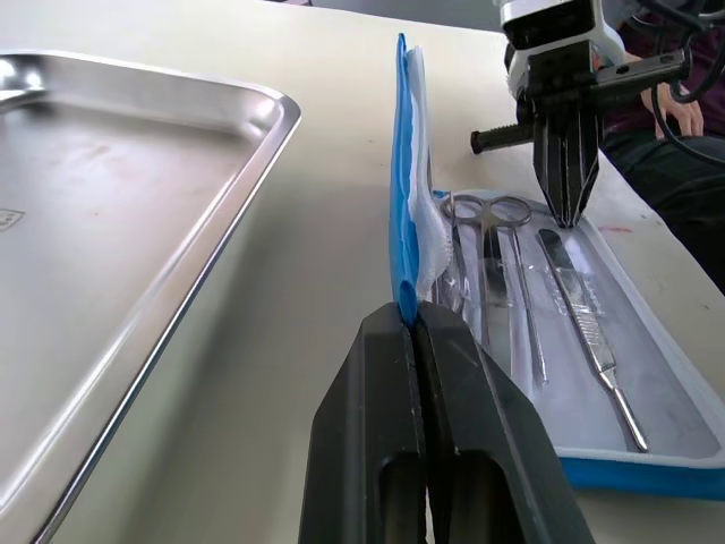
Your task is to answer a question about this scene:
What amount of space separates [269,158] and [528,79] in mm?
151

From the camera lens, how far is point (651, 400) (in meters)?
0.15

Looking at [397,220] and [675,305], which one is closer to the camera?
[397,220]

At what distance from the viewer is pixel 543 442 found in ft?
0.20

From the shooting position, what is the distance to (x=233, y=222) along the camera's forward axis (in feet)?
0.58

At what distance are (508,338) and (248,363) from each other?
3.78 inches

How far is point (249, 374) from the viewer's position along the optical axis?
14.7 cm

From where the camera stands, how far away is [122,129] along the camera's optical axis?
28.1 centimetres

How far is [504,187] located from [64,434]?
9.90 inches

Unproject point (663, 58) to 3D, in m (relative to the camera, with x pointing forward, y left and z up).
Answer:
(0.231, -0.157, 0.112)

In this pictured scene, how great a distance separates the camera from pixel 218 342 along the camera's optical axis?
15.6 cm

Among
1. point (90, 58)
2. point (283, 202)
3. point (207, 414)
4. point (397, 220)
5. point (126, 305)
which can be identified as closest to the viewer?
point (397, 220)

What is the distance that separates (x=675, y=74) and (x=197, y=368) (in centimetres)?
26.8

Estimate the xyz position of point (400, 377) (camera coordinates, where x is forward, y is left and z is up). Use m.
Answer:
(0.066, -0.005, -0.016)

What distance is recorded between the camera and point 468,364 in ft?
0.23

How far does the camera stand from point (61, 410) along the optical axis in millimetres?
133

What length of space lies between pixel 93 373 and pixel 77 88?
23.9 centimetres

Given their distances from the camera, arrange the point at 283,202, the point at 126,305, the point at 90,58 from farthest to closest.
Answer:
the point at 90,58, the point at 283,202, the point at 126,305

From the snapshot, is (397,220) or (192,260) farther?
(192,260)

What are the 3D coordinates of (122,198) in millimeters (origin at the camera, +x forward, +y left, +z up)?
(223, 123, 36)

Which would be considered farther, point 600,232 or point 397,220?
point 600,232

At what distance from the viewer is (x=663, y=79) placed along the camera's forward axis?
0.23 metres

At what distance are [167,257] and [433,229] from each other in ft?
0.44
